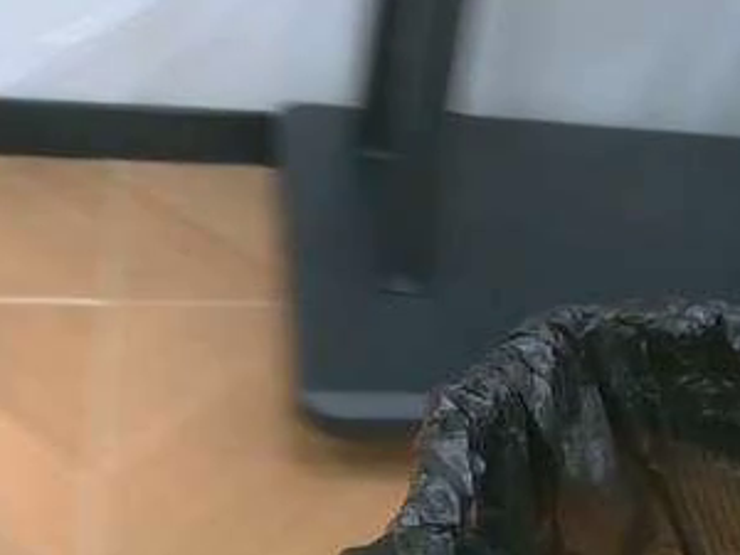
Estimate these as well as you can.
**Question:** From the camera, how far is point (x=85, y=20)?
**Answer:** It's roughly 92.2 cm from the lens.

**Question:** How much distance separates the camera from point (x=230, y=171)?
**Answer:** 102.2 cm or so.

**Question:** In this picture, how far from the camera is point (x=383, y=67)?
**Answer:** Around 86.0 cm.

**Question:** From the camera, how far is point (x=405, y=336)?
**Answer:** I'd say 71.1 cm.

